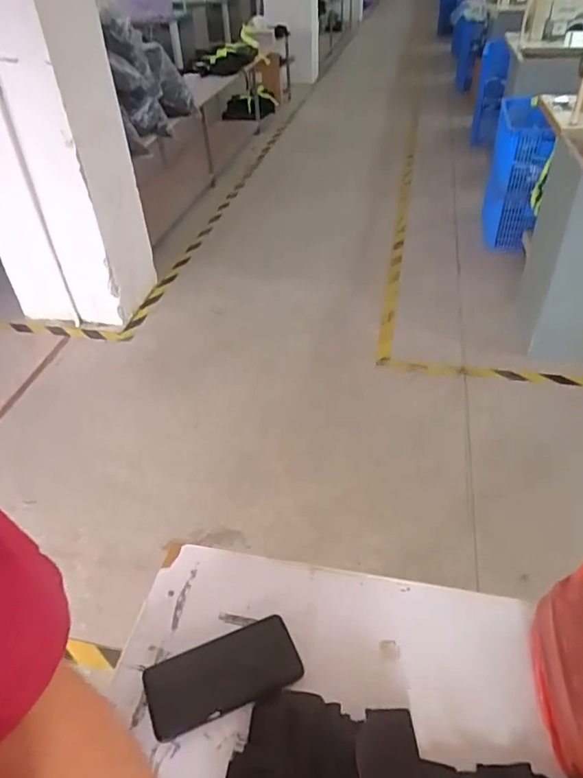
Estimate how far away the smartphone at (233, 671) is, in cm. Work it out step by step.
Edge pixels: (148, 708), (294, 644)
Physical size across the view ≈ 17.6 cm
Size in pixels = √((294 - 148)² + (708 - 644)²) = 159 px
Focal length ≈ 540 px
Distance = focal length × physical size / size in pixels = 540 × 17.6 / 159 = 59.8 cm
